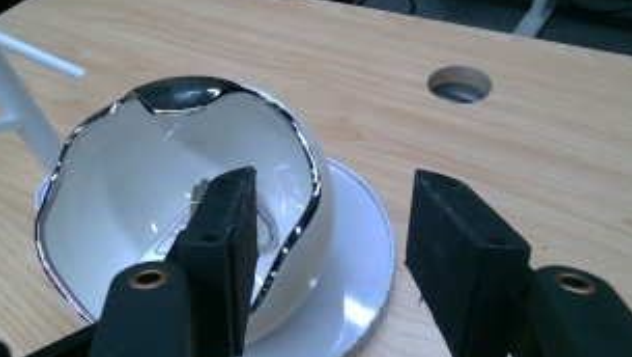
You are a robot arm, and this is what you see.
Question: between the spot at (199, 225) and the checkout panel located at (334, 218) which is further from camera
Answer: no checkout panel in view

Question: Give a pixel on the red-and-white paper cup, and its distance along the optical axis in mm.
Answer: red-and-white paper cup not found

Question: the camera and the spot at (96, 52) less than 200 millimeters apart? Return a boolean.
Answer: false

